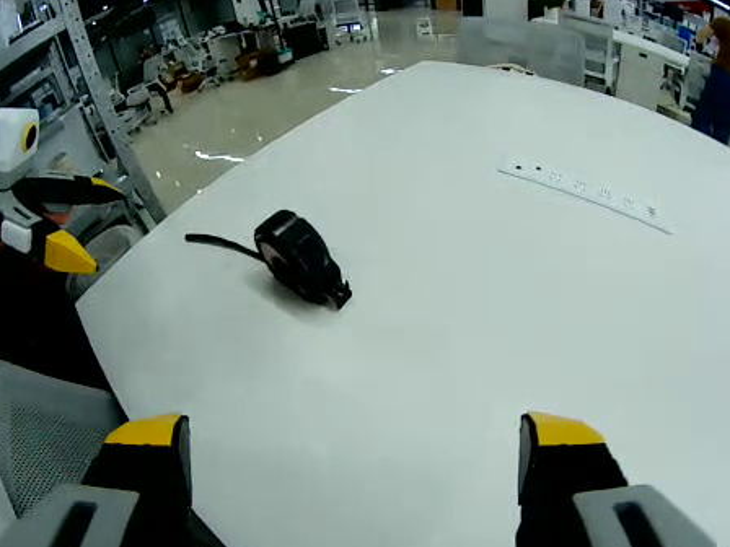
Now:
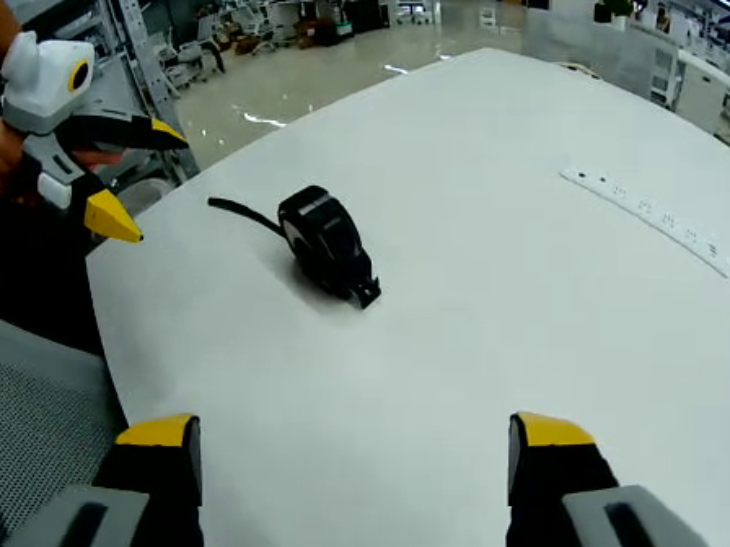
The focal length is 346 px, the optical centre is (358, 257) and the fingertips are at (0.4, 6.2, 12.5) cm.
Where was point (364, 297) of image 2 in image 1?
[339, 299]
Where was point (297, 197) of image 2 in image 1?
[269, 222]
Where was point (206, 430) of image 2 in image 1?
[195, 431]
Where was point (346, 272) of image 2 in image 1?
[319, 280]
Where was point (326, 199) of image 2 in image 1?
[295, 220]
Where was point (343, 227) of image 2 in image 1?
[312, 241]
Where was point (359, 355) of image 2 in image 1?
[337, 356]
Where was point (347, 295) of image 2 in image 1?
[323, 300]
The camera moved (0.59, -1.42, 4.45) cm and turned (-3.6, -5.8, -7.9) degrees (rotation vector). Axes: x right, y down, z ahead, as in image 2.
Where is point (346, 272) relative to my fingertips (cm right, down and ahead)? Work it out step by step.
Match in image 1: (319, 280)
Lens distortion: small
Without the rotation = (319, 280) rotated by (3.6, 5.8, 7.9) degrees = (353, 255)
Shift in y = 255 - 272 = -17 px
Pixels from centre = 255 - 257 = -2 px
Depth = (focal length × move down - pixels from centre × move ahead) / shift = (346 × (-1.42) - (-2) × 4.45) / (-17) = (-491.32 - (-8.9)) / (-17) = -482.42 / (-17) = 28.4 cm
Right of the camera = (x - centre x) × depth / focal length = (346 - 358) × 28.4 / 346 = -1.0 cm
Down from the camera = (y - centre y) × depth / focal length = (272 - 257) × 28.4 / 346 = 1.2 cm
Offset = (right, down, depth) - fingertips = (-1.0, 1.2, 28.4) - (0.4, 6.2, 12.5) = (-1.4, -5.0, 15.9) cm
Between the fingers? no
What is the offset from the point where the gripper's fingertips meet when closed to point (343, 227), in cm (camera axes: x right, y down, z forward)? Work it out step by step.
Match in image 1: (312, 241)
Lens distortion: small
Without the rotation = (312, 241) rotated by (3.6, 5.8, 7.9) degrees = (351, 216)
Shift in y = 216 - 227 = -11 px
Pixels from centre = 216 - 257 = -41 px
Depth = (focal length × move down - pixels from centre × move ahead) / shift = (346 × (-1.42) - (-41) × 4.45) / (-11) = (-491.32 - (-182.45)) / (-11) = -308.87 / (-11) = 28.1 cm
Right of the camera = (x - centre x) × depth / focal length = (343 - 358) × 28.1 / 346 = -1.2 cm
Down from the camera = (y - centre y) × depth / focal length = (227 - 257) × 28.1 / 346 = -2.4 cm
Offset = (right, down, depth) - fingertips = (-1.2, -2.4, 28.1) - (0.4, 6.2, 12.5) = (-1.6, -8.6, 15.6) cm
Between the fingers? no
